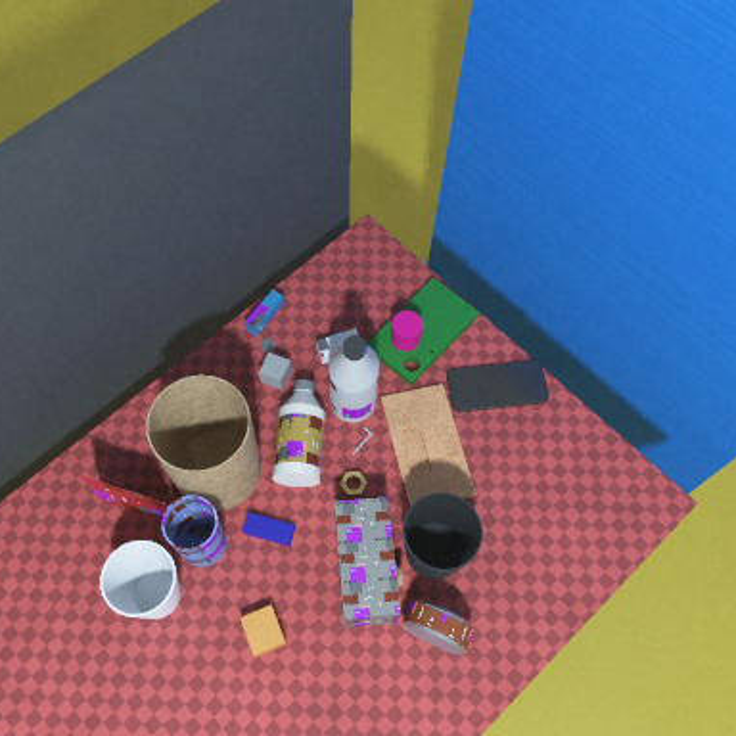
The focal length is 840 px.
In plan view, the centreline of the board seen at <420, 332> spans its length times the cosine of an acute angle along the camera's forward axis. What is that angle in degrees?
38

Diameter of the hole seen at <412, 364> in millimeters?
24

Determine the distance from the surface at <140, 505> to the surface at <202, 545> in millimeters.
125

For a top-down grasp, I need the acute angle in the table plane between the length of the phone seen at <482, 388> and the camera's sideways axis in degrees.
8

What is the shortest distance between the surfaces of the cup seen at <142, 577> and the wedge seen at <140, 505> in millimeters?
51

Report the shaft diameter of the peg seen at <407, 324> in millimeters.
44

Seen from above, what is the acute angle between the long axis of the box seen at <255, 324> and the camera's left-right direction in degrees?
55

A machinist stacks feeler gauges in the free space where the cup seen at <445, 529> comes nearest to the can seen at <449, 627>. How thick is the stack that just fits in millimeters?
35

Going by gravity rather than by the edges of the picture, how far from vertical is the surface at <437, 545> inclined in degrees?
90

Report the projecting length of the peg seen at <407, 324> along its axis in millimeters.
44

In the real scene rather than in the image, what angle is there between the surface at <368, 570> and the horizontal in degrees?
0

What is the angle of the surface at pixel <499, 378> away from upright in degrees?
90

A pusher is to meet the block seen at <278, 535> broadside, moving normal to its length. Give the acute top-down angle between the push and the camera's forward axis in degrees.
15

